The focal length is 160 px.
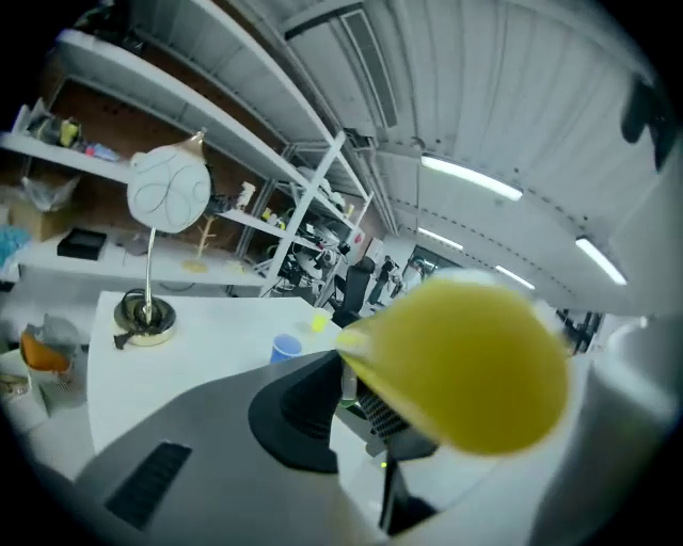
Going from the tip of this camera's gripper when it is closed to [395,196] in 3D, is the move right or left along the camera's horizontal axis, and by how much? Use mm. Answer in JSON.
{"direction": "right", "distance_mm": 1243}

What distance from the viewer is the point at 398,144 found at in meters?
1.92

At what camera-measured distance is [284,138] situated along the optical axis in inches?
50.10

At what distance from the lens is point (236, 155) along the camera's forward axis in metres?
0.98

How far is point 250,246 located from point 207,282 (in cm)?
90.1

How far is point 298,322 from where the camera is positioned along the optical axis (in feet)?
1.98

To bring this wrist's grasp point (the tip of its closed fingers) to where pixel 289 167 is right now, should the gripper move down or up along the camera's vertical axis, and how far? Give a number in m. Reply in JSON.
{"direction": "up", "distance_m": 0.736}

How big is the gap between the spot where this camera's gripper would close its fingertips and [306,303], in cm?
74.5

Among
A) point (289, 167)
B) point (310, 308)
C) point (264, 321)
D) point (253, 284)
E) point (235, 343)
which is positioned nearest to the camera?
point (235, 343)

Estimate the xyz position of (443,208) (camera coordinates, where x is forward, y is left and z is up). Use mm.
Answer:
(3037, -2132, 1357)

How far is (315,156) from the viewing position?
1.43 metres

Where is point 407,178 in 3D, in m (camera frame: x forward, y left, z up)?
(2.724, -1.196, 1.774)

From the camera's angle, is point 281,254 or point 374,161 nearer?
point 281,254

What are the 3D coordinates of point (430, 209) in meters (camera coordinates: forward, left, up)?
(3.374, -2.008, 1.443)

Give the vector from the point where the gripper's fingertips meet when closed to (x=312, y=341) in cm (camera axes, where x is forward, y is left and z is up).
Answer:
(41.8, 12.0, -19.2)

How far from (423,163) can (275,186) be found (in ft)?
5.56

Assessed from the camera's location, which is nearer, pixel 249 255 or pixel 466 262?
pixel 249 255

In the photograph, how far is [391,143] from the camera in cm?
196.2

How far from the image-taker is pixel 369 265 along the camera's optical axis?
5.835 feet

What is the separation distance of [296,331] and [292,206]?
5.590 feet

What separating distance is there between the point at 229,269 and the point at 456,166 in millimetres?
2362

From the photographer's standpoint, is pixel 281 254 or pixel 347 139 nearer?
pixel 281 254

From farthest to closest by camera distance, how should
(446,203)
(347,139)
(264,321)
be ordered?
(446,203)
(347,139)
(264,321)

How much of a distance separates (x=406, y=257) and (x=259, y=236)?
4.60 m

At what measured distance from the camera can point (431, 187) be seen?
2.57 metres

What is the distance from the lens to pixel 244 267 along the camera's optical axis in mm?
1263

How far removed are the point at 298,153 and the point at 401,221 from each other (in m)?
4.17
